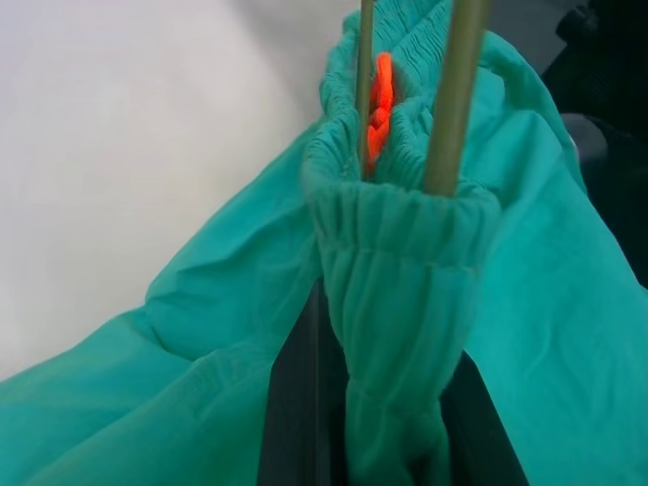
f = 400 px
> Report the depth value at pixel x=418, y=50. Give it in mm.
136 millimeters.
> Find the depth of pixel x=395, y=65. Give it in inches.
5 inches.
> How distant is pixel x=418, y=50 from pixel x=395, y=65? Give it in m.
0.02 meters.
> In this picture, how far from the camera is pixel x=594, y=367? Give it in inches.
5 inches.
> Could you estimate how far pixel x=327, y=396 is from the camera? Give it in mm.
60 millimeters.
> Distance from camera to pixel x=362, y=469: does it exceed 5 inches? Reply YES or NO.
NO.
